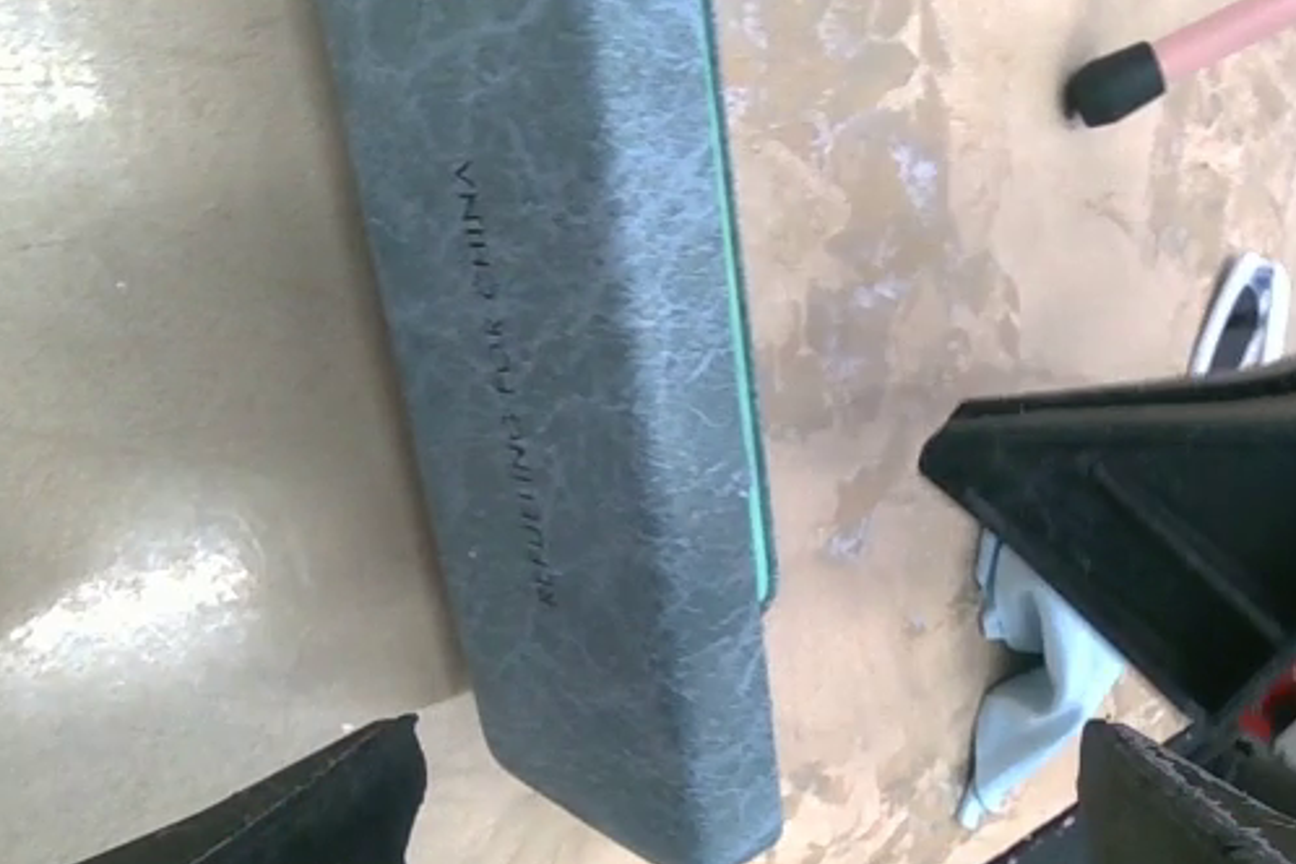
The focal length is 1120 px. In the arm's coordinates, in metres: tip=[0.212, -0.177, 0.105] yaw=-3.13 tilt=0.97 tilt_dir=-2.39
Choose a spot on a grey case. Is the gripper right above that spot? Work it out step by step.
Grey case: pixel (519, 35)
Going straight down, the gripper lands at: (630, 695)
Error right in the image ≈ -0.013 m
Error up in the image ≈ 0.087 m
Image right, in the arm's axes = (cos(yaw), sin(yaw)) = (cos(-3.13), sin(-3.13)) = (-1.000, -0.012)
Image up, in the arm's axes = (-sin(yaw), cos(yaw)) = (0.012, -1.000)
Move = error right × image right + error up × image up = -0.013 × (-1.000, -0.012) + 0.087 × (0.012, -1.000) = (0.014, -0.087) m
Target = tip + move = (0.212, -0.177) + (0.014, -0.087) = (0.226, -0.264) m
Length of the move = √(0.014² + (-0.087)²) = 0.088 m
Lined up (within 0.02 m)? 0.088 ≥ 0.02, so no
